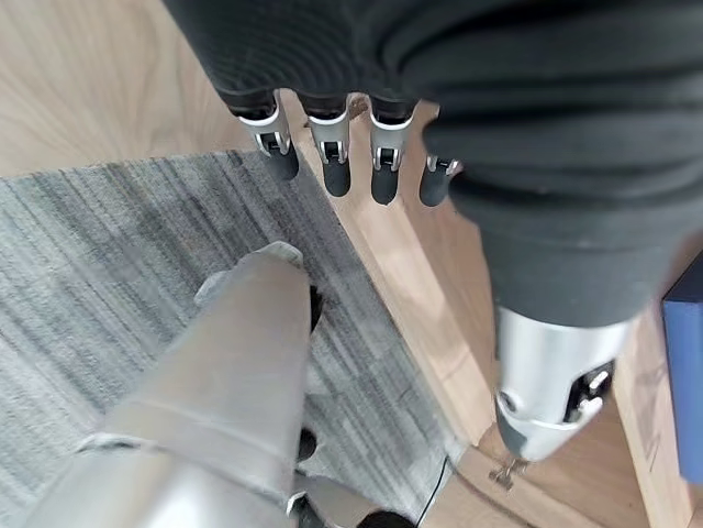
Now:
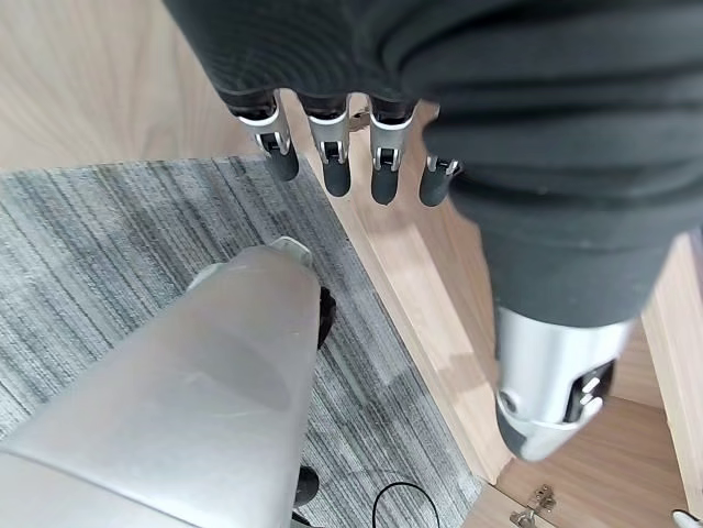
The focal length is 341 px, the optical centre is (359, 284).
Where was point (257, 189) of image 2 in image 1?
[253, 179]
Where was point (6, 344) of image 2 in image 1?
[33, 328]
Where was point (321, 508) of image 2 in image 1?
[319, 467]
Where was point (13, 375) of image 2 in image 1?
[41, 355]
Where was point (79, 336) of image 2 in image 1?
[98, 318]
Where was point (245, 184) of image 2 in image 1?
[242, 174]
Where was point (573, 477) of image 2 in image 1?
hidden
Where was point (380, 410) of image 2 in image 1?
[372, 381]
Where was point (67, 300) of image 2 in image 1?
[85, 287]
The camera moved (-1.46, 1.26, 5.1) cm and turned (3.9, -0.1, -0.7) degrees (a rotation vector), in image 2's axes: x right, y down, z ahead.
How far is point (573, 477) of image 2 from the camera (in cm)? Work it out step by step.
Same point in image 1: hidden, so can't triangulate
Depth ~ 68.7 cm
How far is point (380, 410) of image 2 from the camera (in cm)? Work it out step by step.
Same point in image 1: (372, 381)
Lens distortion: small
With the camera's turn undone = (372, 381) rotated by (-3.9, 0.1, 0.7) degrees = (372, 407)
Shift in x = 372 - 380 = -8 px, too small to triangulate
Depth ~ 69.9 cm
